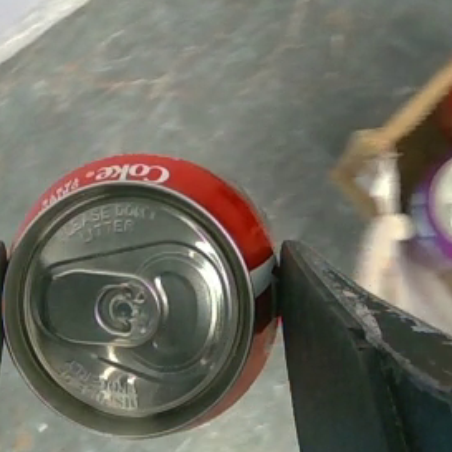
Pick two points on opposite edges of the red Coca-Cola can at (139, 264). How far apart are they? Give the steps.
Physical span ≈ 5.9 cm
Edges: (139, 154), (139, 436)
Apparent span = 436 − 154 = 282 px
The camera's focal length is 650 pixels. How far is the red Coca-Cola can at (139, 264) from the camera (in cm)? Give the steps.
Depth = focal length × physical span ÷ apparent span = 650 × 5.9 ÷ 282 = 13.6 cm
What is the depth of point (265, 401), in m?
0.434
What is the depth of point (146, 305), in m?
0.134
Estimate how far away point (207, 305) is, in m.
0.132
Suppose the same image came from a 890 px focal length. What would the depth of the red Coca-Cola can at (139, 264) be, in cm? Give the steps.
Depth = focal length × physical span ÷ apparent span = 890 × 5.9 ÷ 282 = 18.6 cm
